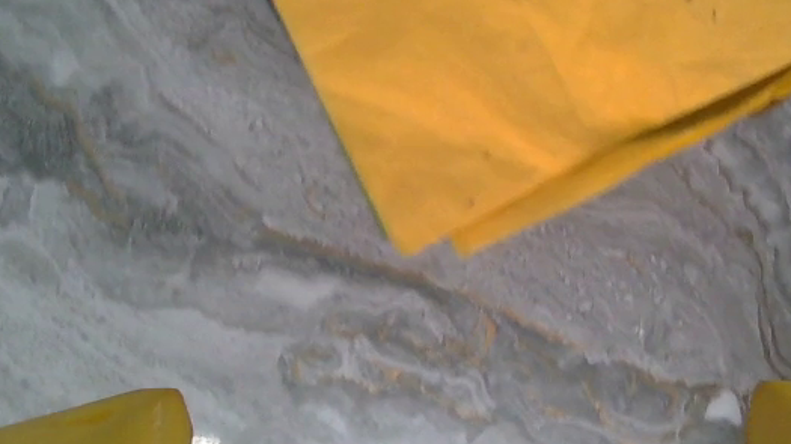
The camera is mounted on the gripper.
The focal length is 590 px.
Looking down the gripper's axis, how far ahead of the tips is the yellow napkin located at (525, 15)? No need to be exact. 15cm
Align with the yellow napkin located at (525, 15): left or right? right
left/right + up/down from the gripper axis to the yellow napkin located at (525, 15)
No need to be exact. 2cm right; 4cm up
